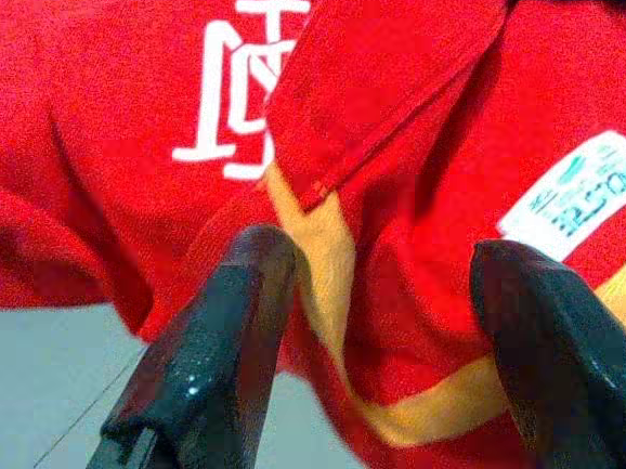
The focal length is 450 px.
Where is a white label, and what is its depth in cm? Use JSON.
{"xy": [611, 168], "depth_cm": 11.4}
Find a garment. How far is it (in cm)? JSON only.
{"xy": [428, 98], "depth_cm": 10.8}
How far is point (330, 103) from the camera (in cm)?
10.6
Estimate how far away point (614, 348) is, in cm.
6.2
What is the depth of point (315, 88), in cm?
10.8
